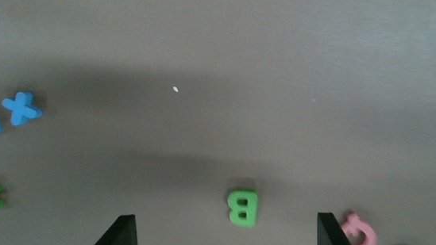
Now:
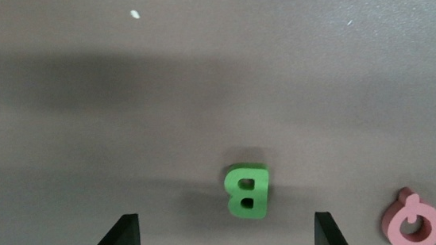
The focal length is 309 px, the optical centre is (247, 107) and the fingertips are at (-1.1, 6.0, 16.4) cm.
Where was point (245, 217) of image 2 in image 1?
[240, 225]
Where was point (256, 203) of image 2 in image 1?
[248, 216]
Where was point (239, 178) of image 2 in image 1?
[237, 198]
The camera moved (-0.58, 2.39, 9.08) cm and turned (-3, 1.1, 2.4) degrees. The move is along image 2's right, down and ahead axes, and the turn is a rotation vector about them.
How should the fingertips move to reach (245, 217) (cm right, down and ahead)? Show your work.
Same point in image 1: (240, 225)
Lens distortion: small
Without the rotation = (240, 225) rotated by (3, -1.1, -2.4) degrees = (239, 207)
Parallax in y = 207 - 217 = -10 px
Pixels from centre = 207 - 107 = 100 px
Depth = (focal length · move down - pixels from centre · move ahead) / parallax = (309 · 2.39 - 100 · 9.08) / (-10) = (738.51 - 908) / (-10) = -169.49 / (-10) = 16.9 cm
Right of the camera = (x - centre x) · depth / focal length = (245 - 247) · 16.9 / 309 = -0.1 cm
Down from the camera = (y - centre y) · depth / focal length = (217 - 107) · 16.9 / 309 = 6.0 cm
From the fingertips = (right, down, depth) - fingertips = (-0.1, 6.0, 16.9) - (-1.1, 6.0, 16.4) = (1.0, 0.0, 0.5) cm
Between the fingers? yes
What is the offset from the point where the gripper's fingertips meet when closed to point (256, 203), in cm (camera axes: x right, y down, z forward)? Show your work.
Same point in image 1: (248, 216)
Lens distortion: small
Without the rotation = (248, 216) rotated by (3, -1.1, -2.4) degrees = (246, 198)
Parallax in x = 246 - 256 = -10 px
Pixels from centre = 246 - 247 = -1 px
Depth = (focal length · move right - pixels from centre · move ahead) / parallax = (309 · (-0.58) - (-1) · 9.08) / (-10) = (-179.22 - (-9.08)) / (-10) = -170.14 / (-10) = 17.0 cm
Right of the camera = (x - centre x) · depth / focal length = (256 - 247) · 17.0 / 309 = 0.5 cm
Down from the camera = (y - centre y) · depth / focal length = (203 - 107) · 17.0 / 309 = 5.3 cm
From the fingertips = (right, down, depth) - fingertips = (0.5, 5.3, 17.0) - (-1.1, 6.0, 16.4) = (1.6, -0.7, 0.6) cm
Between the fingers? maybe
